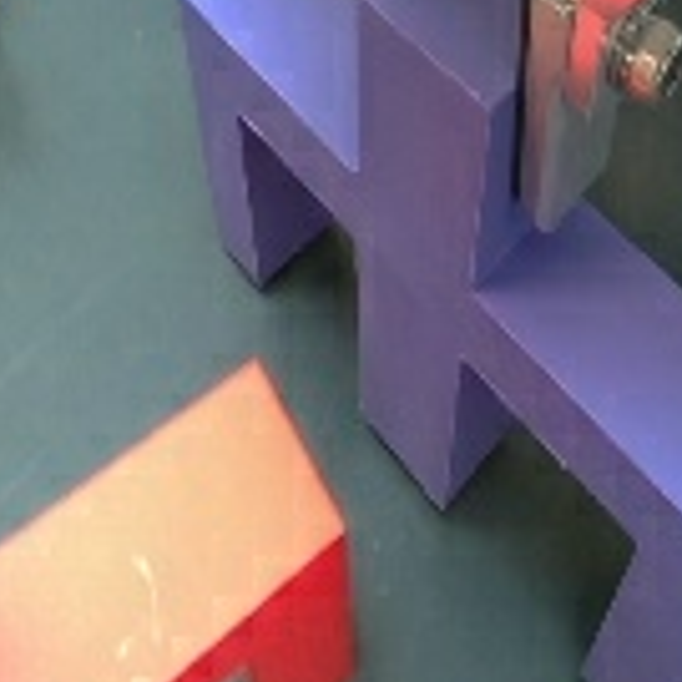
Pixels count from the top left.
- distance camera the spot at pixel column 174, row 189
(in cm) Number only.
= 25.2
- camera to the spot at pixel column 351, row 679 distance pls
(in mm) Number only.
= 191
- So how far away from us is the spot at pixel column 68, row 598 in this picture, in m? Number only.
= 0.131
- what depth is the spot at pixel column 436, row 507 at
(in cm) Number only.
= 20.7
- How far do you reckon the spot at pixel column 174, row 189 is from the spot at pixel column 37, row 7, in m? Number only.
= 0.084
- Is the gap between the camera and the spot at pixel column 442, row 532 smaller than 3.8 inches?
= nope
